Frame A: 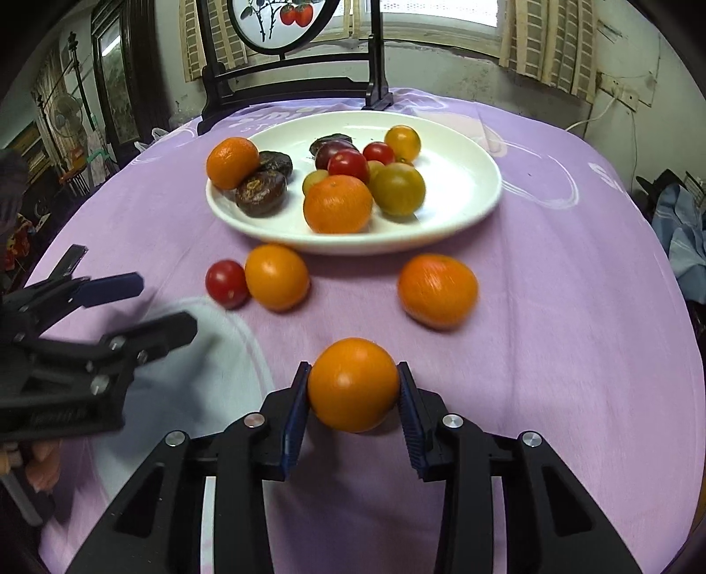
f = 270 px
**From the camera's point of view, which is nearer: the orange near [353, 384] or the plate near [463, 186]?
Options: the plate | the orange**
the orange

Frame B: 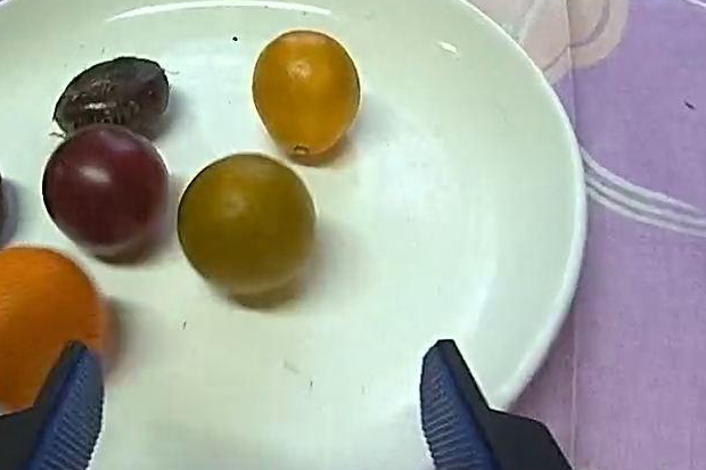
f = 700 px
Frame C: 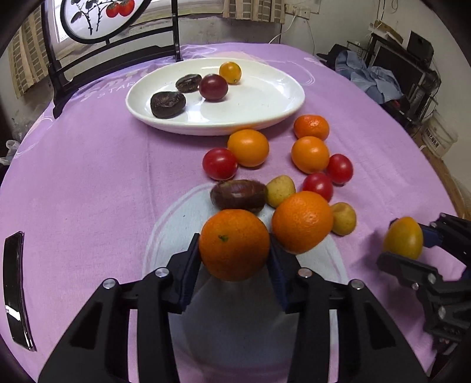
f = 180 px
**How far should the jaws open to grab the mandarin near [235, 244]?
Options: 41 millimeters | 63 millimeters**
41 millimeters

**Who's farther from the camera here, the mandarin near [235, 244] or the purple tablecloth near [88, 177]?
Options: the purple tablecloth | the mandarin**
the purple tablecloth

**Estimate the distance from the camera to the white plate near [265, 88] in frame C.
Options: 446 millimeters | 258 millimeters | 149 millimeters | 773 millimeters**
258 millimeters

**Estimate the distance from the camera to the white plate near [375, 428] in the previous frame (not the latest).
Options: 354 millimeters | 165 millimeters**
165 millimeters

